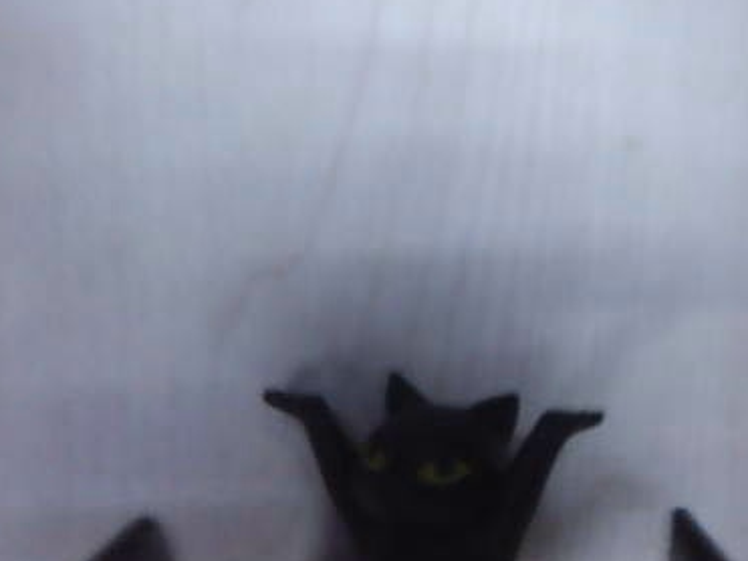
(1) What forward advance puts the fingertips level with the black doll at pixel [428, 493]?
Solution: 0.3 in
